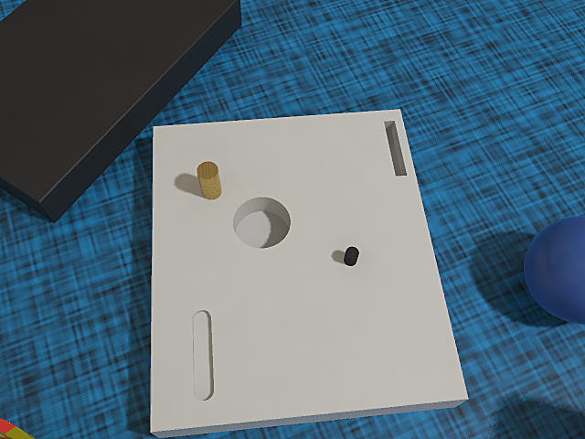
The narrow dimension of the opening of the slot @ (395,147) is 0.7 cm.
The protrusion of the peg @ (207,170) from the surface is 2.3 cm.
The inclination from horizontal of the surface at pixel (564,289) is 62°.
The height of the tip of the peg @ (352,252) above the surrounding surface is 1.0 cm.
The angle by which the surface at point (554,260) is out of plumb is 39°.
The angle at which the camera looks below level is 63°.
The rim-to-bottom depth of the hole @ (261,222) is 1.8 cm.
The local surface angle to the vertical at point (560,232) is 41°.
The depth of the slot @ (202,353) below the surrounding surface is 0.3 cm.
